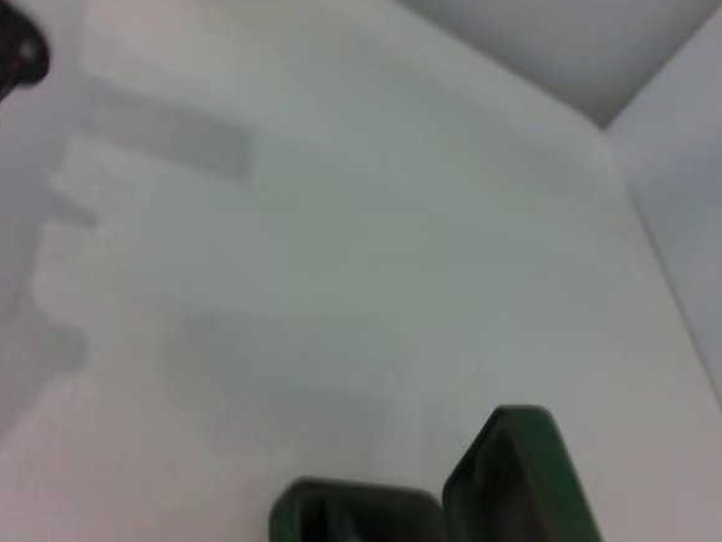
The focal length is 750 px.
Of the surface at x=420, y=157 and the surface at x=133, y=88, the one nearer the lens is the surface at x=133, y=88.
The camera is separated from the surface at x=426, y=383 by 39.7cm.
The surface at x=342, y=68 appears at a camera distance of 55.7cm.
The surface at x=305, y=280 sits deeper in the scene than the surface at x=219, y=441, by 8.7cm.
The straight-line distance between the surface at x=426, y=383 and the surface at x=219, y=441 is 13.0cm.
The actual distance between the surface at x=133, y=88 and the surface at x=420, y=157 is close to 21.1cm.
